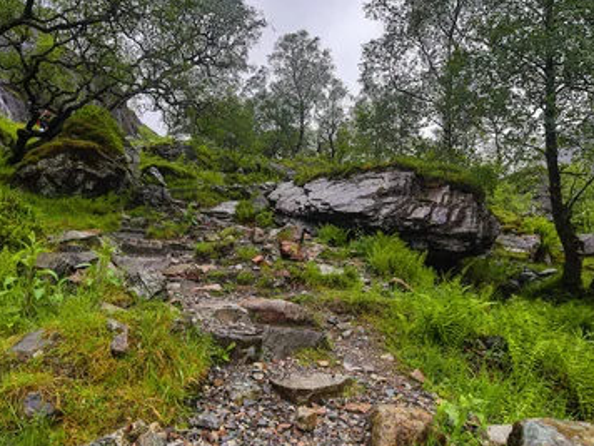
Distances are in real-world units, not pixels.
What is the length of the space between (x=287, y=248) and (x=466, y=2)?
13726mm

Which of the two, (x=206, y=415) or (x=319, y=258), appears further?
(x=319, y=258)

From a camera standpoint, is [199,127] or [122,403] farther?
[199,127]

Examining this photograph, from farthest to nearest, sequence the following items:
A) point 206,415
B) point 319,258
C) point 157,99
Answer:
point 157,99 > point 319,258 > point 206,415

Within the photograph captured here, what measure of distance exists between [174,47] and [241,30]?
9685mm

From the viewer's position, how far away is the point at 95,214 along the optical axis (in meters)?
9.46

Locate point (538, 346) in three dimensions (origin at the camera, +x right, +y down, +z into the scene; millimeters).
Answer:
(2791, 1479, 4624)

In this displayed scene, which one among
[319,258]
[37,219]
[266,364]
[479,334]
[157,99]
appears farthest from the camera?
[157,99]

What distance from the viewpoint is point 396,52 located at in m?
17.6

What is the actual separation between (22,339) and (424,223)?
10.4 meters

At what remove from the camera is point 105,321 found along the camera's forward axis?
11.3ft

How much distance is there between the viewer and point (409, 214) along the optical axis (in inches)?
451

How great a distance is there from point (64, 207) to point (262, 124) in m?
28.3

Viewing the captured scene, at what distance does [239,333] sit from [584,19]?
11.5 m

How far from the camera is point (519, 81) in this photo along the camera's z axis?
1084cm

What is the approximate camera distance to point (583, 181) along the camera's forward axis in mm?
14810

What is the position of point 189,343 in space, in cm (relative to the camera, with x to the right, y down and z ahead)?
(-117, 128, 372)

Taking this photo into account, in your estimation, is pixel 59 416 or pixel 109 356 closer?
pixel 59 416

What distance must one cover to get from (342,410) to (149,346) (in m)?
1.91

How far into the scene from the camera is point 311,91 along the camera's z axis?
117 ft

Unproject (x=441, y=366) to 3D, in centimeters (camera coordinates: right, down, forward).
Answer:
(167, 172, 450)

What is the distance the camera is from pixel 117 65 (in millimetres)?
12787

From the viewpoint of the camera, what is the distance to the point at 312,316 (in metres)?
5.31
